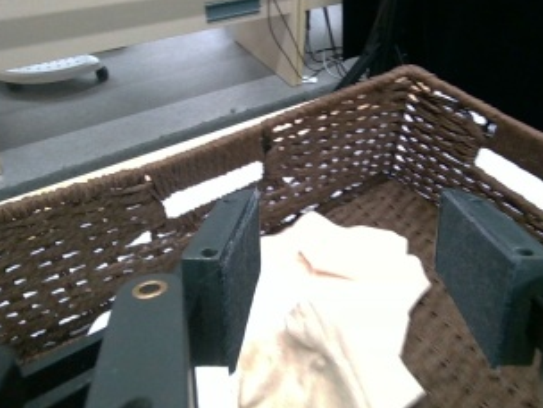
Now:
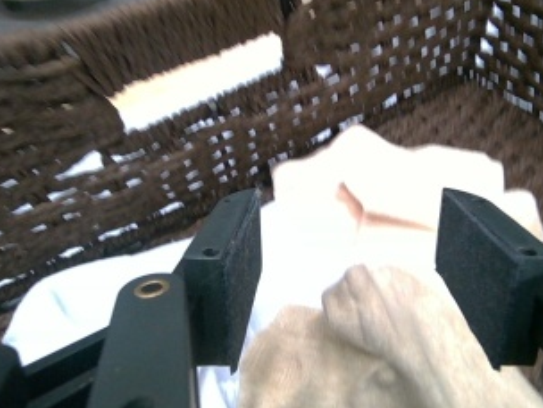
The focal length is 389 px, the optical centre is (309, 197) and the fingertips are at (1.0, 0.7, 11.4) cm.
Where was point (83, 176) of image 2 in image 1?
[139, 246]
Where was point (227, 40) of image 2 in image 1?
[231, 166]
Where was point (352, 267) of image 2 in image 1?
[302, 300]
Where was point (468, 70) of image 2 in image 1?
[391, 171]
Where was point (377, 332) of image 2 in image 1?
[315, 335]
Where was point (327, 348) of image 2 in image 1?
[287, 349]
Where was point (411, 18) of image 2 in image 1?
[344, 146]
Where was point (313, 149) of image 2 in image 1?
[282, 227]
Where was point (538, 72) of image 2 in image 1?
[430, 178]
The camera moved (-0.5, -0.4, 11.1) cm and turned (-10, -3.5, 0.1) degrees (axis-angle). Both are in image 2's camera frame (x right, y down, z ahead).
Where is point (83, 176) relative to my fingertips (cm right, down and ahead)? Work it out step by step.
Match in image 1: (139, 246)
Lens distortion: small
Corrected for the turn = (139, 246) rotated by (10, 3.5, -0.1) degrees = (168, 178)
Parallax in x = 168 - 83 = 85 px
Pixels from centre = 168 - 309 = -141 px
Depth = (focal length × move right - pixels from centre × move ahead) / parallax = (389 × (-0.5) - (-141) × 11.1) / 85 = (-194.5 - (-1565.1)) / 85 = 1370.6 / 85 = 16.1 cm
Right of the camera = (x - centre x) × depth / focal length = (83 - 309) × 16.1 / 389 = -9.4 cm
Down from the camera = (y - centre y) × depth / focal length = (176 - 197) × 16.1 / 389 = -0.9 cm
From the fingertips = (right, down, depth) - fingertips = (-9.4, -0.9, 16.1) - (1.0, 0.7, 11.4) = (-10.4, -1.6, 4.7) cm
Would the fingertips close on that exact spot? no
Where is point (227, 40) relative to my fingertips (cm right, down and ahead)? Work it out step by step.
Match in image 1: (231, 166)
Lens distortion: small
Corrected for the turn = (231, 166) rotated by (10, 3.5, -0.1) degrees = (253, 97)
Parallax in y = 97 - 40 = 57 px
Pixels from centre = 97 - 197 = -100 px
Depth = (focal length × move down - pixels from centre × move ahead) / parallax = (389 × (-0.4) - (-100) × 11.1) / 57 = (-155.6 - (-1110)) / 57 = 954.4 / 57 = 16.7 cm
Right of the camera = (x - centre x) × depth / focal length = (227 - 309) × 16.7 / 389 = -3.5 cm
Down from the camera = (y - centre y) × depth / focal length = (40 - 197) × 16.7 / 389 = -6.7 cm
From the fingertips = (right, down, depth) - fingertips = (-3.5, -6.7, 16.7) - (1.0, 0.7, 11.4) = (-4.5, -7.4, 5.3) cm
Would the fingertips close on that exact spot? no
